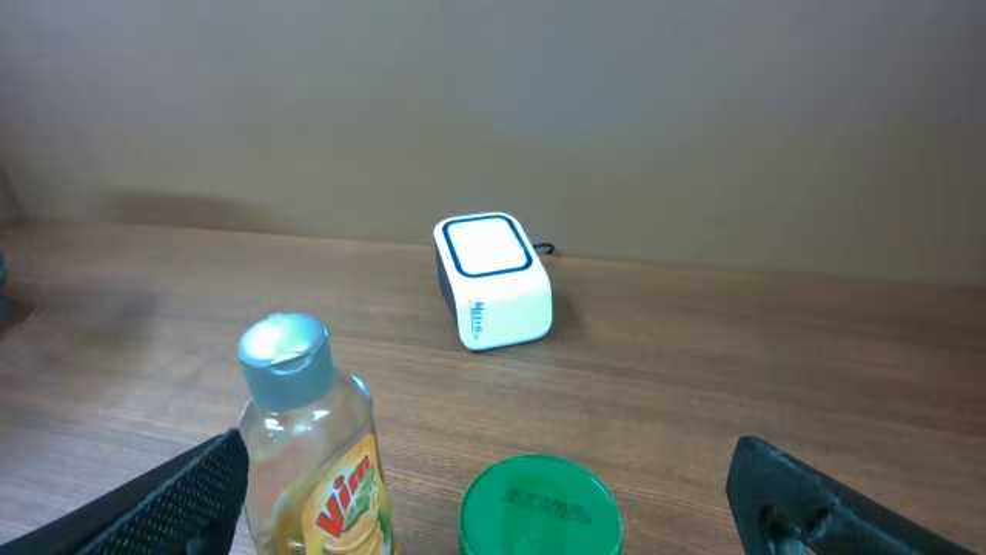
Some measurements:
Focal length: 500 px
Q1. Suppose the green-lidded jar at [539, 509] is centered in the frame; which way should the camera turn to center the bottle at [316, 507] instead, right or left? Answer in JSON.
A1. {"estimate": "left"}

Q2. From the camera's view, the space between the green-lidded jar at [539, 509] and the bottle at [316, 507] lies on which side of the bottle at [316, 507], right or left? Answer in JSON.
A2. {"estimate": "right"}

